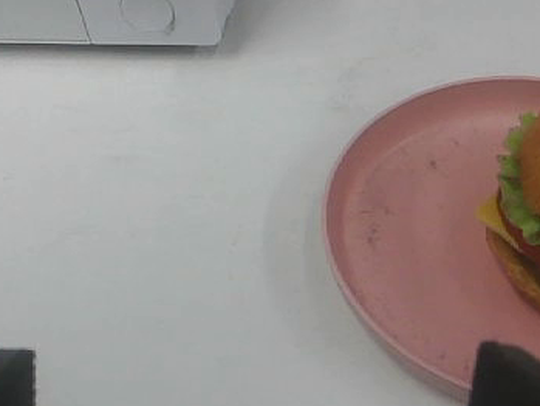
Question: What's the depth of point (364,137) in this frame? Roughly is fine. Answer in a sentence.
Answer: In camera coordinates, point (364,137) has a depth of 44 centimetres.

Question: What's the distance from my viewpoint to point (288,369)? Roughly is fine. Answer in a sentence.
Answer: Seen from the camera, point (288,369) lies at a depth of 38 centimetres.

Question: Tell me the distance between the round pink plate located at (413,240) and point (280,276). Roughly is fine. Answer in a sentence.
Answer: The distance from the round pink plate located at (413,240) to point (280,276) is 8 centimetres.

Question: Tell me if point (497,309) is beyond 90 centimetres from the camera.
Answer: No.

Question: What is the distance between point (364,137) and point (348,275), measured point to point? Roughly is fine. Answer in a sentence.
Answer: In the real scene, point (364,137) and point (348,275) are separated by 8 centimetres, point to point.

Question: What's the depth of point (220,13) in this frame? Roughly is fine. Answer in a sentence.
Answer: The distance between the lens and point (220,13) is 51 centimetres.

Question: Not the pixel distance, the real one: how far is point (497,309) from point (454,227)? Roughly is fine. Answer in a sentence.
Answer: As the crow flies, point (497,309) to point (454,227) is 6 centimetres.

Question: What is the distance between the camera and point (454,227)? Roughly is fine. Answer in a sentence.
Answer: The depth of point (454,227) is 43 centimetres.

